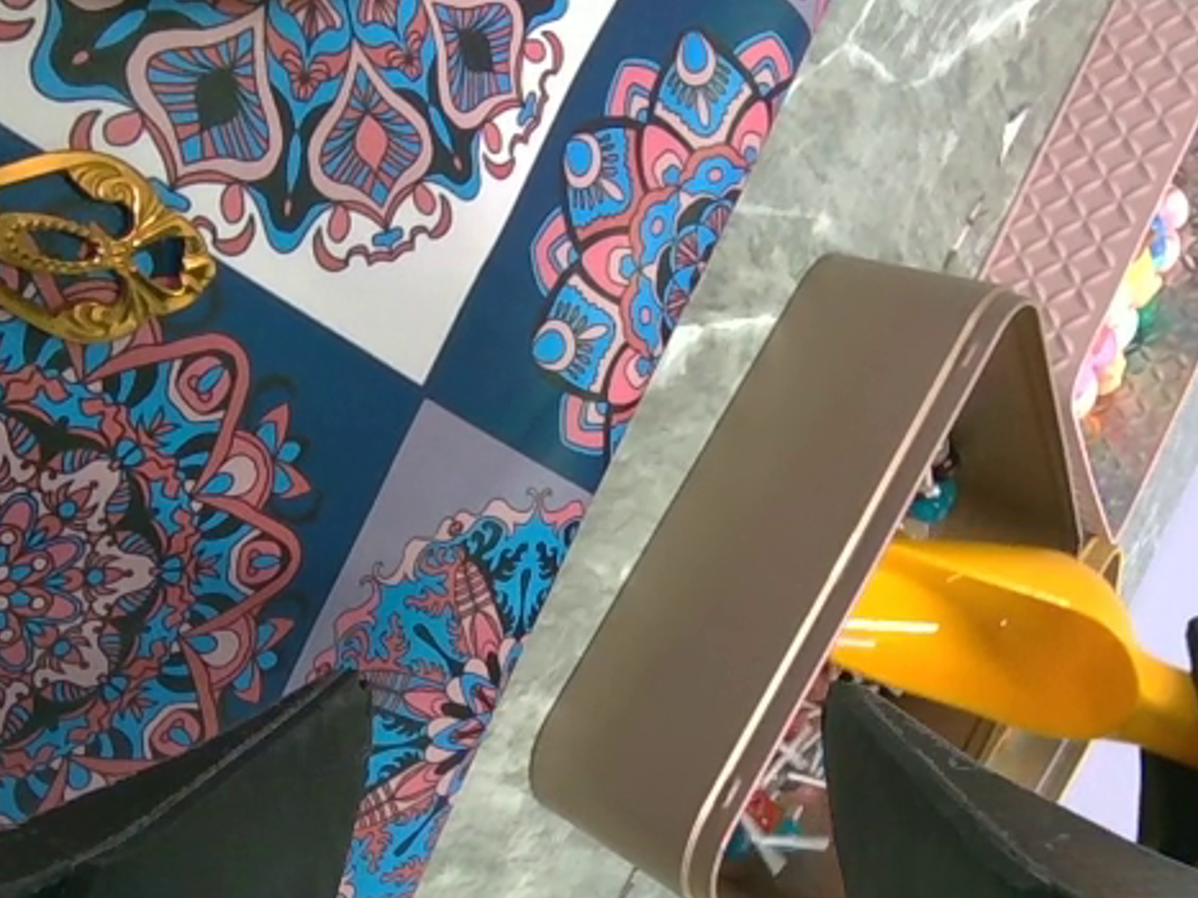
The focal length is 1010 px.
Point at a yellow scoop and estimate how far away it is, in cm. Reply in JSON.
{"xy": [1017, 637], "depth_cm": 30.2}
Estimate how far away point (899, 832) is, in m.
0.108
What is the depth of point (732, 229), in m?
0.253
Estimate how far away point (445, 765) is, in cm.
23.0
